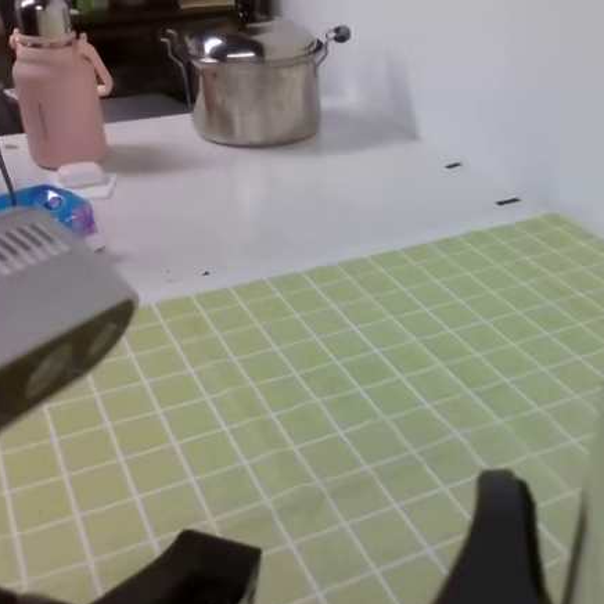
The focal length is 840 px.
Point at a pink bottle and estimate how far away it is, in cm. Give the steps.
Location: (61, 76)
Edge pixels: (15, 88), (106, 73)
Size in the image = sqrt((106 - 15)**2 + (88 - 73)**2) = 92 px
Real size ~ 12.2 cm
Distance from the camera = focal length * real size / size in the image = 840 * 12.2 / 92 = 111.4 cm
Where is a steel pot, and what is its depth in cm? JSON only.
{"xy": [252, 79], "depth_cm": 121.7}
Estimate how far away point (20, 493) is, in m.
0.594
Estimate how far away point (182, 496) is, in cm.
59.5
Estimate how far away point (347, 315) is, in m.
0.822
